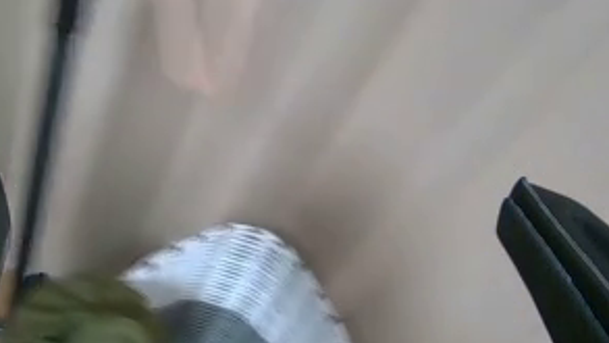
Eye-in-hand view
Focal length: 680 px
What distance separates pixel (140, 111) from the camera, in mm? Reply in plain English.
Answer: The distance from the camera to pixel (140, 111) is 850 mm.
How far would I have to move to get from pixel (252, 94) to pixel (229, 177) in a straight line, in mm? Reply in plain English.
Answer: The straight-line distance between pixel (252, 94) and pixel (229, 177) is 131 mm.
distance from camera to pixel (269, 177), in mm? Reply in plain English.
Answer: Measured from the camera, pixel (269, 177) is 895 mm away.
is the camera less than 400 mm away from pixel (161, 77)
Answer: No.
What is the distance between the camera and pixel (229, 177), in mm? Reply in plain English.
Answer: In this image, the depth of pixel (229, 177) is roughly 896 mm.
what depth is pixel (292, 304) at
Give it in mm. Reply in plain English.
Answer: The camera sees pixel (292, 304) at a depth of 864 mm.
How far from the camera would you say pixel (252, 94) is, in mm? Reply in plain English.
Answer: Along the camera's viewing axis, pixel (252, 94) is 819 mm out.
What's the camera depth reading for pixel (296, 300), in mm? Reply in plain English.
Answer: In camera coordinates, pixel (296, 300) has a depth of 861 mm.
